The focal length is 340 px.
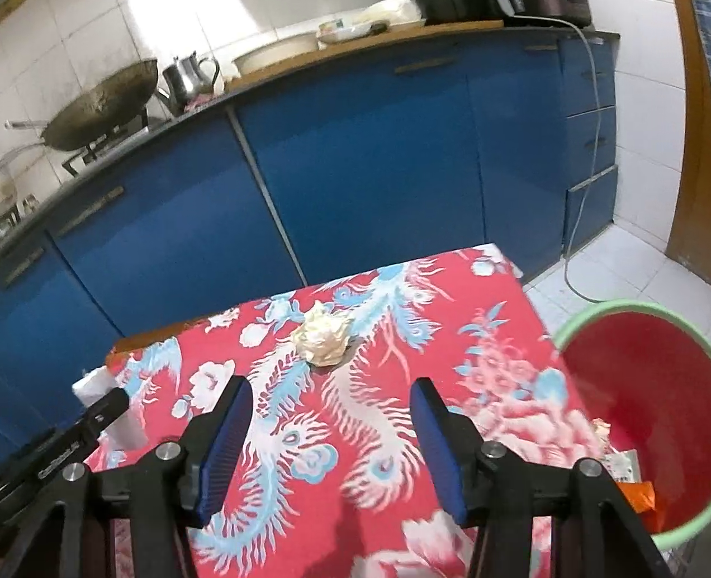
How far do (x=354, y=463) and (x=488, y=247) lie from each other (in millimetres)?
276

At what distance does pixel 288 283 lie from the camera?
67.2 centimetres

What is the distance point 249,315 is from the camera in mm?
404

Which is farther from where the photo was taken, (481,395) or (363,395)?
(363,395)

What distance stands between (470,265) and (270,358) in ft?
0.77

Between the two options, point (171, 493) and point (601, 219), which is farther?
point (601, 219)

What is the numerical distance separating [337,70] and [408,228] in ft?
1.18

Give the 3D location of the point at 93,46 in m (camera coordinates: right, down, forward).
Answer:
(-0.736, -0.713, 0.577)

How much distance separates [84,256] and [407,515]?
0.61m

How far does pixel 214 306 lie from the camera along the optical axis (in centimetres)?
62.6

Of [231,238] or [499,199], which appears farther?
[499,199]

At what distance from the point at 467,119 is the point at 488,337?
21.76 inches

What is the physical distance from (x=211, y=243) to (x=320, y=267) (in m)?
0.22

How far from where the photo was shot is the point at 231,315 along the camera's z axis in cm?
41.5

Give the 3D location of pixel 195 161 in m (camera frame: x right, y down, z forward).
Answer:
(-0.254, -0.207, 0.482)

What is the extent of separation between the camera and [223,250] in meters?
0.58

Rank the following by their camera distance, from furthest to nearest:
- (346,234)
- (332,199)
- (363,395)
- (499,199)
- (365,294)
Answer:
(499,199) → (346,234) → (332,199) → (365,294) → (363,395)

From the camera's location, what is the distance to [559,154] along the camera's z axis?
0.81 m

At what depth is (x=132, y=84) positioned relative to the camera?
0.49 m

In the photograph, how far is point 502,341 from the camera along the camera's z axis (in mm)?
278

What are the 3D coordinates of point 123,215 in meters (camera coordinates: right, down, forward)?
(-0.382, -0.125, 0.466)

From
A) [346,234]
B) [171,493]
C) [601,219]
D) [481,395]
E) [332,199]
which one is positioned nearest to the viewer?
[171,493]

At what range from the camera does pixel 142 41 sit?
647mm
